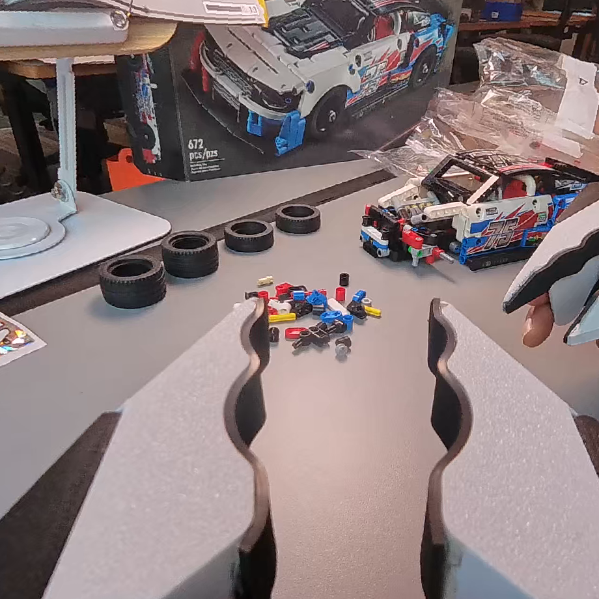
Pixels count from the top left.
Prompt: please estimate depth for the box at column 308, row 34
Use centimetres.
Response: ~61.6 centimetres.

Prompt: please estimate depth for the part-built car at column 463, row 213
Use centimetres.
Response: ~43.3 centimetres.

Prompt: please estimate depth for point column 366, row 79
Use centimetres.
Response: ~67.5 centimetres.

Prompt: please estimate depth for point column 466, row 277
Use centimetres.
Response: ~42.8 centimetres.

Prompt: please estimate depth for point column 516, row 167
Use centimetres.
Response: ~44.9 centimetres.

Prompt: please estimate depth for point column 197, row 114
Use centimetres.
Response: ~60.2 centimetres.

